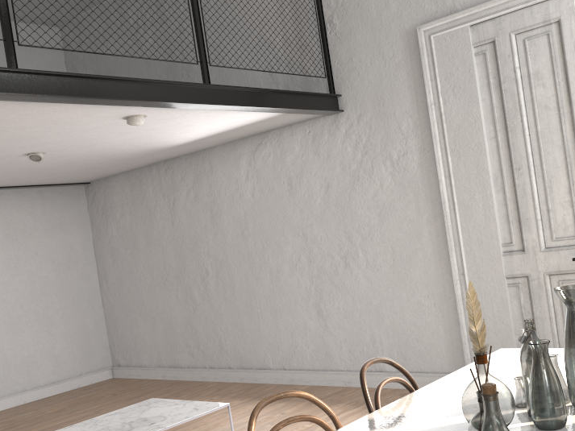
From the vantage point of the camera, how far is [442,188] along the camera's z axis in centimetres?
566

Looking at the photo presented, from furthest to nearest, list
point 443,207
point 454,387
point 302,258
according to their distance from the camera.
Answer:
point 302,258
point 443,207
point 454,387

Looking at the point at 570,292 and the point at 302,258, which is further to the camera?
the point at 302,258

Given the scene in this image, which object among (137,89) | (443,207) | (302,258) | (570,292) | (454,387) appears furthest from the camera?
(302,258)

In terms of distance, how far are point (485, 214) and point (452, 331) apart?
100 centimetres

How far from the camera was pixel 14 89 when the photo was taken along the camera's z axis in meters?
4.08

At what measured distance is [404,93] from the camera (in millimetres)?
5864

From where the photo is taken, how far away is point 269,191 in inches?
274

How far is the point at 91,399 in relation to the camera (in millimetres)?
7747

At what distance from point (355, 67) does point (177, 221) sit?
284cm

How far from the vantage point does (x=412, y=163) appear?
19.2 feet

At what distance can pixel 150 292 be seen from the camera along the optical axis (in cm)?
835

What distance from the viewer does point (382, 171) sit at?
6064 millimetres

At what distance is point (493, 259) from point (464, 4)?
6.40 feet

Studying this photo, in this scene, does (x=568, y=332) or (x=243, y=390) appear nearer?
(x=568, y=332)

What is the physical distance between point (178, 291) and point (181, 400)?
3.00 m

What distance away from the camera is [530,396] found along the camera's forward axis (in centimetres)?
207

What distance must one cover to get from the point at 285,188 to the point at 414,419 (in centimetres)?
457

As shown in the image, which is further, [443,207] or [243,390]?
[243,390]

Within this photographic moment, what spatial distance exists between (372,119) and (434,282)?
57.9 inches

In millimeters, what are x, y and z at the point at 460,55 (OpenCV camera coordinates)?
(1328, -1221, 5509)

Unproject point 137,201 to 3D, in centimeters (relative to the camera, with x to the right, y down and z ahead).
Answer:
(-174, -16, 836)

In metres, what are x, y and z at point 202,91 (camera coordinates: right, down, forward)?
(-0.60, -0.88, 5.14)
